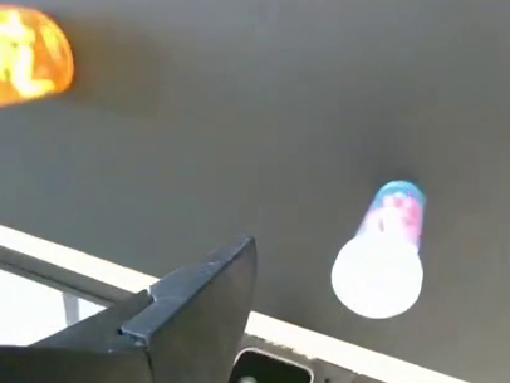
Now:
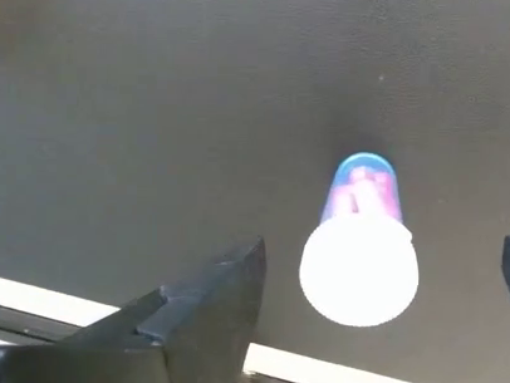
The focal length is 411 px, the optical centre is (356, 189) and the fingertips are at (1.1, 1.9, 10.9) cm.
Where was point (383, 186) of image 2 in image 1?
[408, 211]
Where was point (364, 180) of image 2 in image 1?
[393, 206]
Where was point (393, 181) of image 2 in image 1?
[420, 203]
